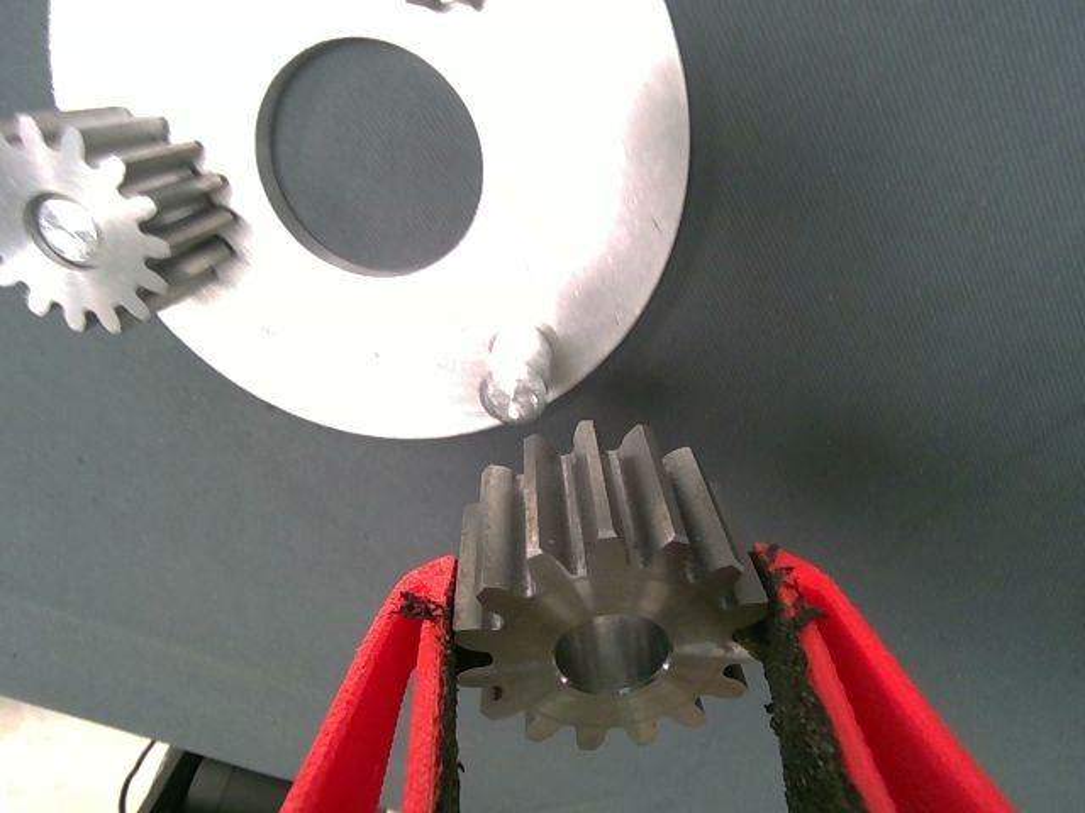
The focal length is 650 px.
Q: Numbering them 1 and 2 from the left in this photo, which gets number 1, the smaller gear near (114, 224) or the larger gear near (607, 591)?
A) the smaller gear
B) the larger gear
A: A) the smaller gear
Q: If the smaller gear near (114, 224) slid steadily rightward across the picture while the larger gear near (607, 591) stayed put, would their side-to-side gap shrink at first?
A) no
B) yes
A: B) yes
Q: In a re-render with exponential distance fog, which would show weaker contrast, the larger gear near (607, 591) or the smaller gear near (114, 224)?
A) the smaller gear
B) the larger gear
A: A) the smaller gear
